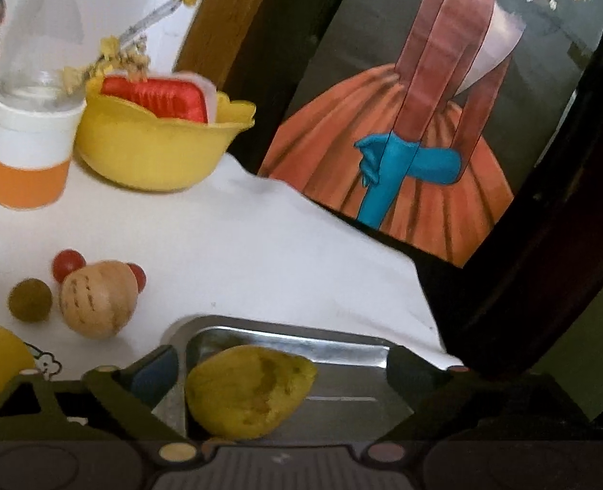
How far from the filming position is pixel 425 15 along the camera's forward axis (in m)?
0.58

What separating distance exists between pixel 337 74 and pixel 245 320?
572 mm

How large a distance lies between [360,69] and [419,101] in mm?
141

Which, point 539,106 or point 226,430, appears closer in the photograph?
point 226,430

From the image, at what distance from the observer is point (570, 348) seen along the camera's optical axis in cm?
59.7

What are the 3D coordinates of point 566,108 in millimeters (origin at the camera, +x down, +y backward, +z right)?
(-356, -668, 677)

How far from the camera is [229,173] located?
1.536 feet

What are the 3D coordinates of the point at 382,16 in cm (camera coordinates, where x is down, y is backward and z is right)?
(-44.9, -58.1, 16.4)

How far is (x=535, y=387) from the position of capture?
0.258 feet

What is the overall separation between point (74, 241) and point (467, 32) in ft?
2.55

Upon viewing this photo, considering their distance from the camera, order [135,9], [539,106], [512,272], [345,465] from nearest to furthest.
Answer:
[345,465] < [135,9] < [539,106] < [512,272]

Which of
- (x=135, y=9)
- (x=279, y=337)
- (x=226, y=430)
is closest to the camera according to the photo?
(x=226, y=430)

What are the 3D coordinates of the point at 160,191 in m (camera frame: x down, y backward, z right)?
(-0.060, -0.361, -0.151)

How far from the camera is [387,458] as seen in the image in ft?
0.19

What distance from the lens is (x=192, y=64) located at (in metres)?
0.43

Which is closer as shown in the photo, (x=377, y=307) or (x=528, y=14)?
(x=377, y=307)

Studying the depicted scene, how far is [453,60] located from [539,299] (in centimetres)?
59.6

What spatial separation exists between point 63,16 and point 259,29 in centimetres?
32.9

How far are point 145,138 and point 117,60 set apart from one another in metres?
0.08

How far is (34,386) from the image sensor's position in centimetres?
6.9

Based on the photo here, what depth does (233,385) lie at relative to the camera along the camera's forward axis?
0.503 feet

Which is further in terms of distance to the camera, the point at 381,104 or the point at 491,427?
the point at 381,104

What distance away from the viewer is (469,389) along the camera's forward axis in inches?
3.37
